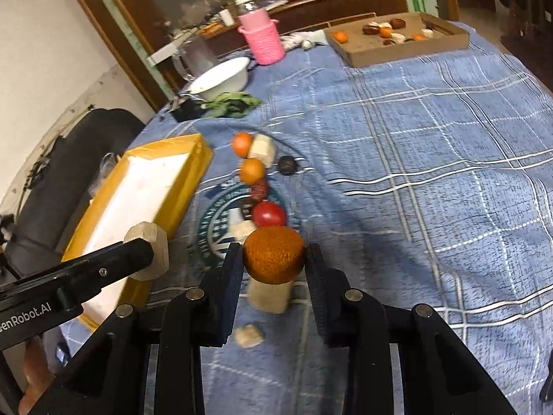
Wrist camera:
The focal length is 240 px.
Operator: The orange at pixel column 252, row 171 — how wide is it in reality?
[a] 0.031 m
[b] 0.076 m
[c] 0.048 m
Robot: a
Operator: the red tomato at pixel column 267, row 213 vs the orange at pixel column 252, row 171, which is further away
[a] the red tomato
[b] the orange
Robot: b
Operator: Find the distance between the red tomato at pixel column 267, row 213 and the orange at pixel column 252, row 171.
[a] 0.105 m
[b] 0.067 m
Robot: b
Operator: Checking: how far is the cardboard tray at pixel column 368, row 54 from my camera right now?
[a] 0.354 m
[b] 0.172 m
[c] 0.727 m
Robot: a
